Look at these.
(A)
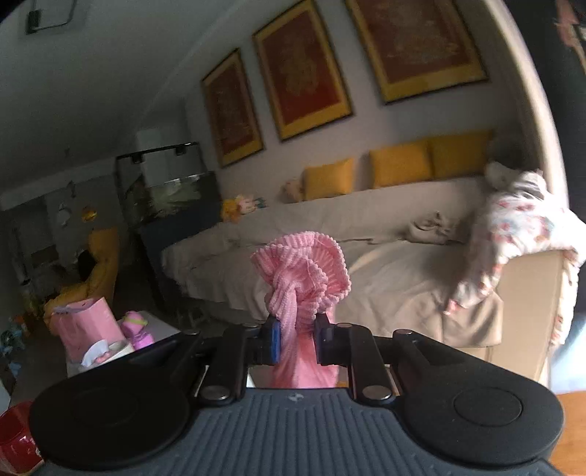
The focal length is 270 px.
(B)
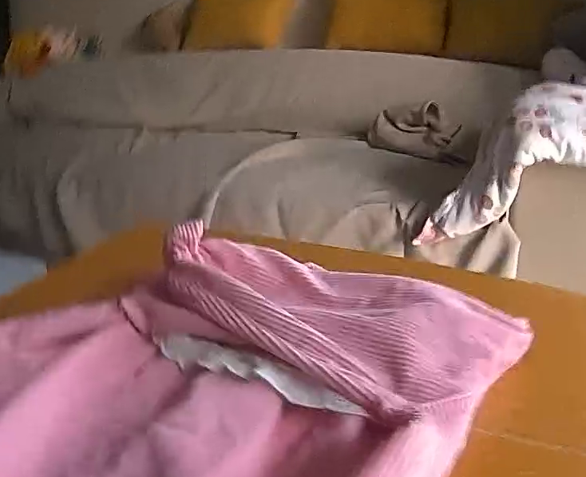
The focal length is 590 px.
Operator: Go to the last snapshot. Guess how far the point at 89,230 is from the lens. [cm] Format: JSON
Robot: {"result_cm": 149}
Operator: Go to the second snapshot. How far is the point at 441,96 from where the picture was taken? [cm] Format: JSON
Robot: {"result_cm": 161}
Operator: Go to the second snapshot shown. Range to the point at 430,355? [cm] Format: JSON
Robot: {"result_cm": 34}
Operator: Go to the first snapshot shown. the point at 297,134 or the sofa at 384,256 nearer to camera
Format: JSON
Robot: {"result": "sofa at 384,256"}
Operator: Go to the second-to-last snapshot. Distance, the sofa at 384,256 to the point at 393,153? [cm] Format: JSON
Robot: {"result_cm": 70}
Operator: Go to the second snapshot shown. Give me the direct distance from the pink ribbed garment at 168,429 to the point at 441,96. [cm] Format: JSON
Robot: {"result_cm": 150}
